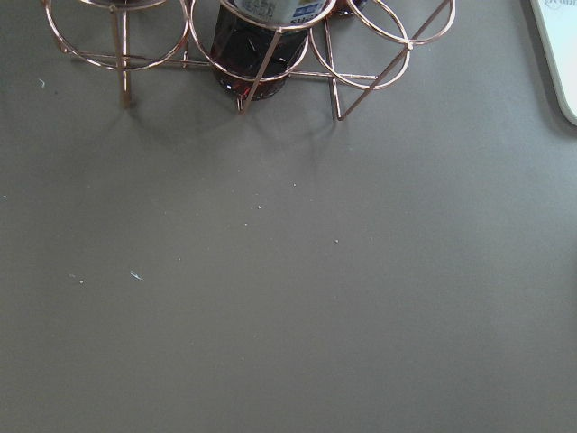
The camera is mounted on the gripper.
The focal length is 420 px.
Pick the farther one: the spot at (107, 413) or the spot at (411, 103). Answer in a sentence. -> Between the spot at (107, 413) and the spot at (411, 103), the one lying at greater depth is the spot at (411, 103).
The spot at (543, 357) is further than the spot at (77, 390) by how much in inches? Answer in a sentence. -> Along the optical axis, the spot at (543, 357) is offset behind the spot at (77, 390) by 4.6 inches.
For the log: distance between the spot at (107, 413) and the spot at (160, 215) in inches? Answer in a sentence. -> A string stretched from the spot at (107, 413) to the spot at (160, 215) would measure 5.4 inches.
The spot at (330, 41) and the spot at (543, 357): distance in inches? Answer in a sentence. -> Taking depth into account, the spot at (330, 41) and the spot at (543, 357) are 14.0 inches apart.
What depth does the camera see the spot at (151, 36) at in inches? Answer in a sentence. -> The z-distance from the camera to the spot at (151, 36) is 13.4 inches.
